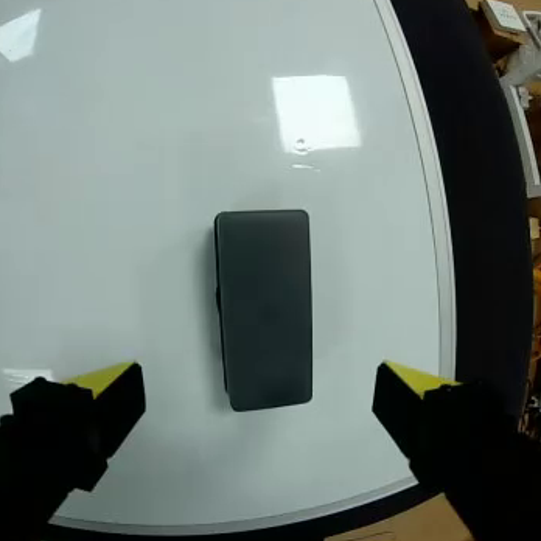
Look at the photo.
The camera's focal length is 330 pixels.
Operator: The eraser width? Use a full sentence.
Robot: The estimated width of the eraser is 0.046 m.
Operator: What depth does the camera see the eraser at? Use a full sentence.
Robot: From the look of it, the eraser is 0.158 m from the camera.
Operator: What's the range from the camera to the dark border strip? Use a full sentence.
Robot: The z-distance from the camera to the dark border strip is 0.218 m.
